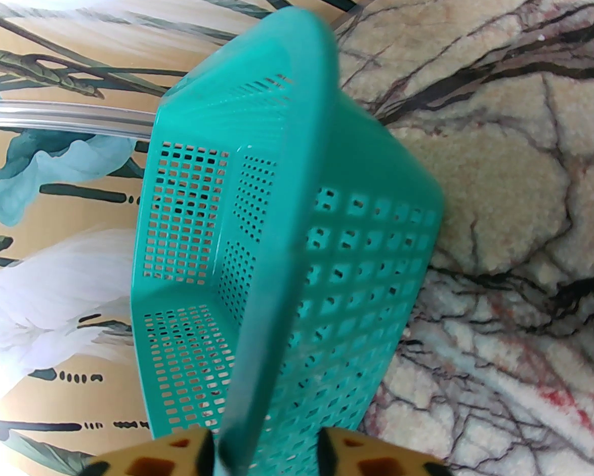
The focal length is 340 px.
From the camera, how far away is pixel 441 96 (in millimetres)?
153

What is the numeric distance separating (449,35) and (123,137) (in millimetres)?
486

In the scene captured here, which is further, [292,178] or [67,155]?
[67,155]

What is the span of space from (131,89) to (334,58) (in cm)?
42.7

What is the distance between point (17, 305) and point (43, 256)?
8.8cm

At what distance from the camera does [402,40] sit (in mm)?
176

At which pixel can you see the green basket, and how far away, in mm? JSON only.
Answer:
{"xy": [290, 268], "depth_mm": 69}

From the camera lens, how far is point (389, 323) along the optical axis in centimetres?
14.3

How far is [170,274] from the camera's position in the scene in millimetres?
387

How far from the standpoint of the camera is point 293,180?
0.068 m

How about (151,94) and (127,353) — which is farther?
(127,353)

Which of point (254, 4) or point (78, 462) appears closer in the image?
point (254, 4)

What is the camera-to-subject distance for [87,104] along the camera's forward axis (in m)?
0.402

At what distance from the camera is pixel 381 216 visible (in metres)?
0.108

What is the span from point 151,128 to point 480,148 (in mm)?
471

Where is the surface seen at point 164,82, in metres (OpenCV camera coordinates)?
(-0.164, -0.200, 0.375)

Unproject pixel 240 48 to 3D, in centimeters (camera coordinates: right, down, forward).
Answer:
(-1.8, -6.5, 10.2)

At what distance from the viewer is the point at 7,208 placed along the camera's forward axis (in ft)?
1.190
